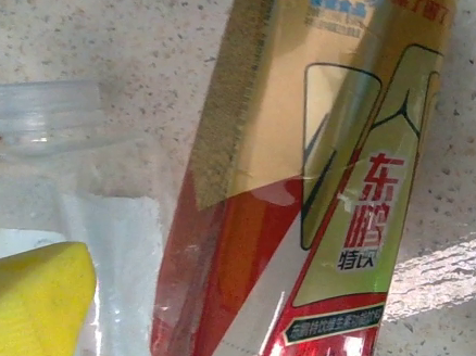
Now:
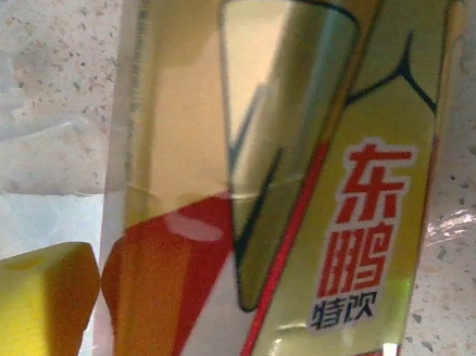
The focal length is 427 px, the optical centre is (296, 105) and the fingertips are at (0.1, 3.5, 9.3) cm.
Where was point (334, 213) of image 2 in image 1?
[358, 194]
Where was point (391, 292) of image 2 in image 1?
[385, 252]
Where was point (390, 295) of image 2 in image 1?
[384, 254]
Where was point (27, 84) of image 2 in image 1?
[103, 107]
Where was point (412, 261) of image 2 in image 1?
[399, 232]
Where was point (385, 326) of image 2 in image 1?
[379, 275]
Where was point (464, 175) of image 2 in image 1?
[438, 188]
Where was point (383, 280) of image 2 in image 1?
[381, 242]
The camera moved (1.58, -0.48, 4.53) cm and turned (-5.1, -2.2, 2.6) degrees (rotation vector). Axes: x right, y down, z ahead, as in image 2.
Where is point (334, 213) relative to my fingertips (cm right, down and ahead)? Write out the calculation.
In image 1: (358, 194)
Lens distortion: small
Corrected for the turn = (358, 194) rotated by (5.1, 2.2, -2.6) degrees = (377, 152)
Shift in y = 152 - 213 = -61 px
Pixels from centre = 152 - 105 = 47 px
Depth = (focal length · move down - pixels from centre · move ahead) / shift = (427 · (-0.48) - 47 · 4.53) / (-61) = (-204.96 - 212.91) / (-61) = -417.87 / (-61) = 6.9 cm
Right of the camera = (x - centre x) · depth / focal length = (334 - 296) · 6.9 / 427 = 0.6 cm
Down from the camera = (y - centre y) · depth / focal length = (213 - 105) · 6.9 / 427 = 1.7 cm
From the fingertips = (right, down, depth) - fingertips = (0.6, 1.7, 6.9) - (0.1, 3.5, 9.3) = (0.5, -1.8, -2.4) cm
If I closed now, would that point be between the fingertips? no
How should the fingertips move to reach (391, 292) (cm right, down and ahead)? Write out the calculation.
In image 1: (385, 252)
Lens distortion: small
Corrected for the turn = (385, 252) rotated by (5.1, 2.2, -2.6) degrees = (405, 207)
Shift in y = 207 - 292 = -85 px
Pixels from centre = 207 - 105 = 102 px
Depth = (focal length · move down - pixels from centre · move ahead) / shift = (427 · (-0.48) - 102 · 4.53) / (-85) = (-204.96 - 462.06) / (-85) = -667.02 / (-85) = 7.8 cm
Right of the camera = (x - centre x) · depth / focal length = (391 - 296) · 7.8 / 427 = 1.7 cm
Down from the camera = (y - centre y) · depth / focal length = (292 - 105) · 7.8 / 427 = 3.4 cm
From the fingertips = (right, down, depth) - fingertips = (1.7, 3.4, 7.8) - (0.1, 3.5, 9.3) = (1.6, -0.1, -1.5) cm
If I closed now, would that point be between the fingertips? yes
